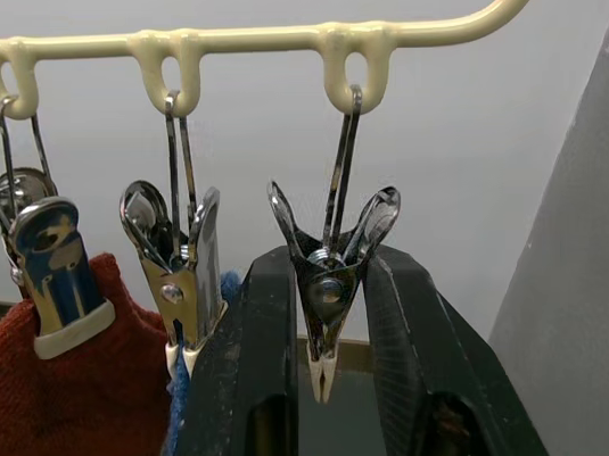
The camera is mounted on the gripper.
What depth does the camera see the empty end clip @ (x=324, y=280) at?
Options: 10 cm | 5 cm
10 cm
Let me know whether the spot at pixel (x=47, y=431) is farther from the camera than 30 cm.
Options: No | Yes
No
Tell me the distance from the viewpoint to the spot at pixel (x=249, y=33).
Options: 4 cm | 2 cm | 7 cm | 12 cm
12 cm
